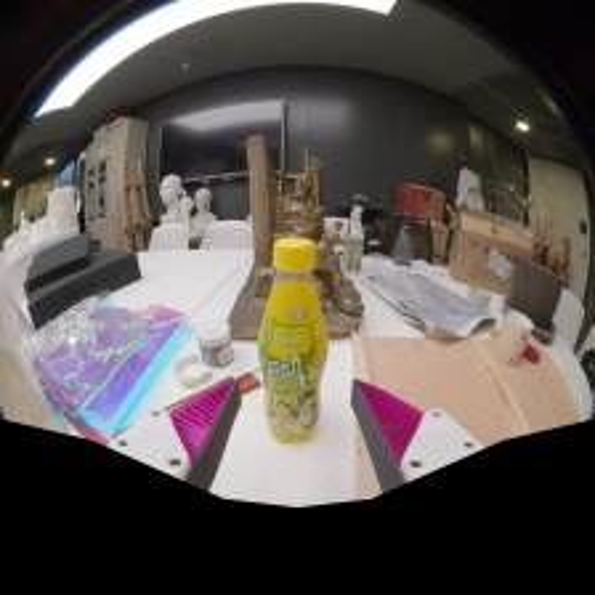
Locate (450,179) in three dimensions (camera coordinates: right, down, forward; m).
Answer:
(1.786, -1.377, 2.010)

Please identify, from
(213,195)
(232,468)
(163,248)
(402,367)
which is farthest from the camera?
(213,195)

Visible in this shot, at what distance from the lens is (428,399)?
0.283m

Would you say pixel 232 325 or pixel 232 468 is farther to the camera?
pixel 232 325

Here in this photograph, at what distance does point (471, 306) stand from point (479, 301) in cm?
4.1

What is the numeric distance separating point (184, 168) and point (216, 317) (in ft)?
7.945

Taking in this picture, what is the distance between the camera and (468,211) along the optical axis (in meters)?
0.779

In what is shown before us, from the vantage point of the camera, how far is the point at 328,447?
232mm

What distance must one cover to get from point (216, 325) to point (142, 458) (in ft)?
1.036

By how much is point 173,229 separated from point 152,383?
1553 mm

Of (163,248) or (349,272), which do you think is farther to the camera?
(163,248)

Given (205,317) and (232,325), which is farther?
(205,317)

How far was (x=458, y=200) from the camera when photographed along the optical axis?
1.767 metres

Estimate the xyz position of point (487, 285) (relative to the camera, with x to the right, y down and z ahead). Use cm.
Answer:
(76.1, -4.5, 69.5)

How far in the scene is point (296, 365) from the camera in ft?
0.589

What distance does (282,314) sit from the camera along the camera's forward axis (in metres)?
0.174

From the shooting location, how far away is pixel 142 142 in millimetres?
1875

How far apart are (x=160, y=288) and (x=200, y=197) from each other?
1.886 m

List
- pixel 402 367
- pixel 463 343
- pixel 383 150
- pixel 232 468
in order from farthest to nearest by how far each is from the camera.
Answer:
pixel 383 150 > pixel 463 343 > pixel 402 367 > pixel 232 468

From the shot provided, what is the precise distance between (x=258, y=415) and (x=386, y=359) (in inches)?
9.17

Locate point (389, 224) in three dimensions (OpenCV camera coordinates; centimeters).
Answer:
(80.5, -63.8, 187.4)

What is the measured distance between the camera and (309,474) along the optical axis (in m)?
0.198

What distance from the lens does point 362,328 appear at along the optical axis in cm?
47.6
